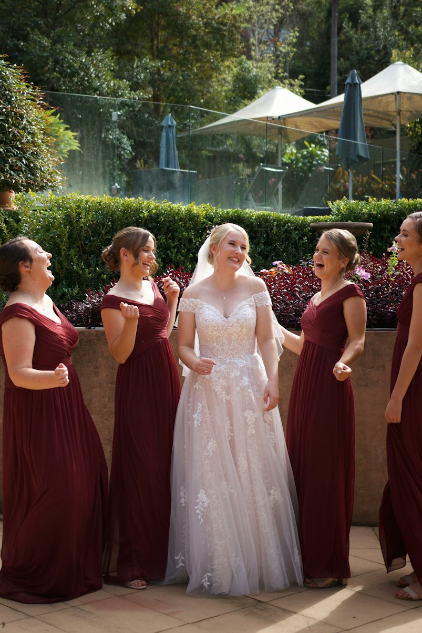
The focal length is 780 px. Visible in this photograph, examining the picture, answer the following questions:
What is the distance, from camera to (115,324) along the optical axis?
14.5 ft

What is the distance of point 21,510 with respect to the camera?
4326 mm

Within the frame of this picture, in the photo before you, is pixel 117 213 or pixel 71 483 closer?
pixel 71 483

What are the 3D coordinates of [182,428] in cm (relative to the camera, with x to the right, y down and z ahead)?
(-16, 65, 454)

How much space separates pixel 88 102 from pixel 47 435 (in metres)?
10.1

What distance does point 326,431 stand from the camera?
177 inches

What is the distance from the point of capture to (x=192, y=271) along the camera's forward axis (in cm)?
774

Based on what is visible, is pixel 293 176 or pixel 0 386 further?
pixel 293 176

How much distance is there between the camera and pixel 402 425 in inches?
170

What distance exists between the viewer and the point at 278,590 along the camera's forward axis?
4.38m

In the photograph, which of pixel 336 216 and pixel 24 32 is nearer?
pixel 336 216

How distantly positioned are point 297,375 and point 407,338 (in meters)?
0.69

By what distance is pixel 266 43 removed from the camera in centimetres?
3029

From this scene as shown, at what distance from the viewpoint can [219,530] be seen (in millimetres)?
4282

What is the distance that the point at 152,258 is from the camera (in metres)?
4.57

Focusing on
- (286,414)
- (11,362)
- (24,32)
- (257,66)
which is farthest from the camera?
(257,66)

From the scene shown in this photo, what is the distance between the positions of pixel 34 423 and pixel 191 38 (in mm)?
21891

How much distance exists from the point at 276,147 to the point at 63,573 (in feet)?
30.8

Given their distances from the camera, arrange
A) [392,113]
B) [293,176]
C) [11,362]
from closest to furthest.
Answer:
[11,362]
[293,176]
[392,113]

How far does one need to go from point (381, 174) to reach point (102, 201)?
335 inches

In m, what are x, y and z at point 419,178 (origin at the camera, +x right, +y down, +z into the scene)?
(4.10, -2.71, 15.21)

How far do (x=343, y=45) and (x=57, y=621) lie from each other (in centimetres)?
3478

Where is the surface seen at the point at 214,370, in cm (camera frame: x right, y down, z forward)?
(2, 31, 448)
